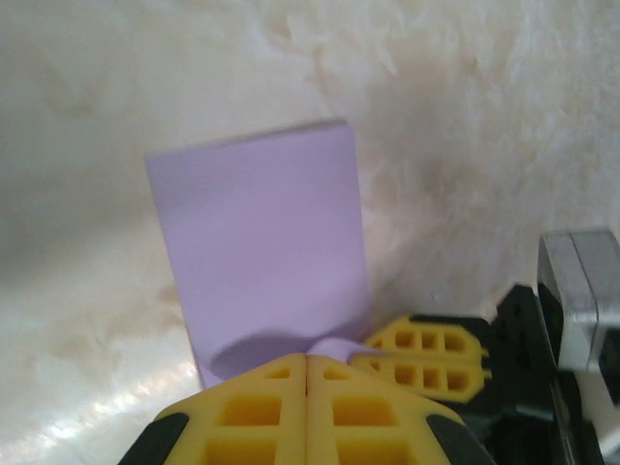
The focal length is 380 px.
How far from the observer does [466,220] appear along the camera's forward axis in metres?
0.264

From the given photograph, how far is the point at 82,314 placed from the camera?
124 millimetres

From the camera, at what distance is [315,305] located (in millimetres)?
187

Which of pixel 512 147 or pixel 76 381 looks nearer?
pixel 76 381

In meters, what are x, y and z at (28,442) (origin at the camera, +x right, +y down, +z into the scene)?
(-0.087, 0.065, 0.119)

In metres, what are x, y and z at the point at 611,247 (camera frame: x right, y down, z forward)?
(0.111, 0.004, 0.135)

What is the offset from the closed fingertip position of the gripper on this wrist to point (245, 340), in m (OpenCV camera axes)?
(-0.026, 0.011, 0.071)

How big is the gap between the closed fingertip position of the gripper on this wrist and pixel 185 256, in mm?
73

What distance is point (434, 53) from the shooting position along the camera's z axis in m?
0.223

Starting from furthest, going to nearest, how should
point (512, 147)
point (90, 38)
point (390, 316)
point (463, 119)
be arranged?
point (512, 147), point (463, 119), point (390, 316), point (90, 38)

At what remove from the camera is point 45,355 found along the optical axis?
4.69 inches

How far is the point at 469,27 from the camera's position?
24.2 centimetres

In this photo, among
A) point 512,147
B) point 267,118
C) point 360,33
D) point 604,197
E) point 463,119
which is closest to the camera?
point 267,118

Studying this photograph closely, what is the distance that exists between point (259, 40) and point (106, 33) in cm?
5.7

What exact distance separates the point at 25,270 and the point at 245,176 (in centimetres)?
8.1

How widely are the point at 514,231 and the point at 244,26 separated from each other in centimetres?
26.9

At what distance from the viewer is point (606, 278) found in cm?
12.8

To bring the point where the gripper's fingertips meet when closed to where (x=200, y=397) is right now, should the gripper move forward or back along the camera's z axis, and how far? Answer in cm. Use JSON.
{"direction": "back", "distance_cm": 2.3}

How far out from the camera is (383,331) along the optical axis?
201 mm

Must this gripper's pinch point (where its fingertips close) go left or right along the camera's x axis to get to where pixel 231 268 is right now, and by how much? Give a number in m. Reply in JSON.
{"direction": "left", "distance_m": 0.030}

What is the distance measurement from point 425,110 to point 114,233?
0.594 feet

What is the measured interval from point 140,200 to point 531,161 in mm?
315

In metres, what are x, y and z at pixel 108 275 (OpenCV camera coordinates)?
(-0.066, 0.013, 0.128)

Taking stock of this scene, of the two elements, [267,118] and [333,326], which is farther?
[333,326]

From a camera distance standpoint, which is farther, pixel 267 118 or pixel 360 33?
pixel 360 33

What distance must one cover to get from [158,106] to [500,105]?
0.810 ft

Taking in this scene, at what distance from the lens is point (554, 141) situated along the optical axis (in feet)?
1.130
